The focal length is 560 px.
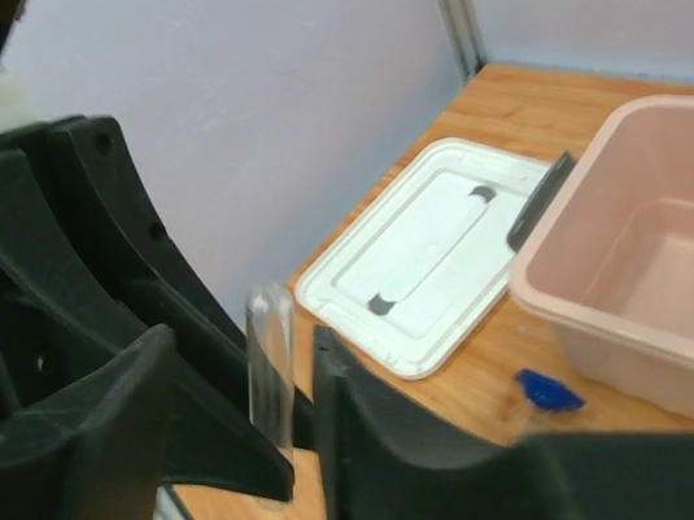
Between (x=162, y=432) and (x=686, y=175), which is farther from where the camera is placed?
(x=686, y=175)

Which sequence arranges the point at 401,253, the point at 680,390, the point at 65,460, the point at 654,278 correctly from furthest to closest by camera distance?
the point at 401,253 → the point at 654,278 → the point at 680,390 → the point at 65,460

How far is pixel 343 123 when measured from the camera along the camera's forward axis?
765mm

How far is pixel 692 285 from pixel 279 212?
451 mm

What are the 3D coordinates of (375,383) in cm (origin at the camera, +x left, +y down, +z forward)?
(-0.5, 2.3, 10.4)

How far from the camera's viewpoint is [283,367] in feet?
0.484

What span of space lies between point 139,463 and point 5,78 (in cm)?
12.3

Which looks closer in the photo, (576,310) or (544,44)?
(576,310)

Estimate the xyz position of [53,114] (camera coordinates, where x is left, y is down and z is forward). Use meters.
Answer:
(0.283, -0.141, 0.506)

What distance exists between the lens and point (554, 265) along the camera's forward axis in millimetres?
452

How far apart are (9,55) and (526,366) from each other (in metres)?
0.547

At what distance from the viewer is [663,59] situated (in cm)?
69.1

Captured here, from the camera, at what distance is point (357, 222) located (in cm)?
73.2

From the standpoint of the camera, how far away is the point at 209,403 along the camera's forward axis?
0.485 feet

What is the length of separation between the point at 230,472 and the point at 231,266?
1.906ft

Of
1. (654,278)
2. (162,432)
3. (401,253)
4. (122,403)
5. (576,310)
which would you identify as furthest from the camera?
(401,253)

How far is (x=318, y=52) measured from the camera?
69.4cm

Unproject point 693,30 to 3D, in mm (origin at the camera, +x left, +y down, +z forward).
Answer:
(-359, -241, 646)

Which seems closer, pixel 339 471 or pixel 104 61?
pixel 339 471

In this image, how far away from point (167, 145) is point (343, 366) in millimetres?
545

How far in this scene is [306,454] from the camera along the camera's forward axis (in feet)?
1.835

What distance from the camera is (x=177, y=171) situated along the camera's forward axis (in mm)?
620

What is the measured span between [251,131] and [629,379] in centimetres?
46.4
